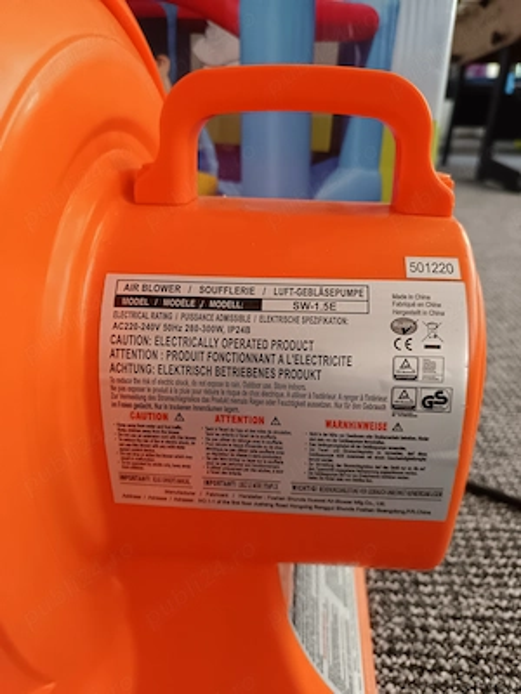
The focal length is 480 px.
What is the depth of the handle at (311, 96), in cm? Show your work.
Opposite edges: (134, 177), (452, 191)
Actual span: about 14.9 cm
Span in the image = sqrt((452 - 134)^2 + (191 - 177)^2) = 318 px
Distance from the camera = focal length * actual span / span in the image = 480 * 14.9 / 318 = 22.5 cm
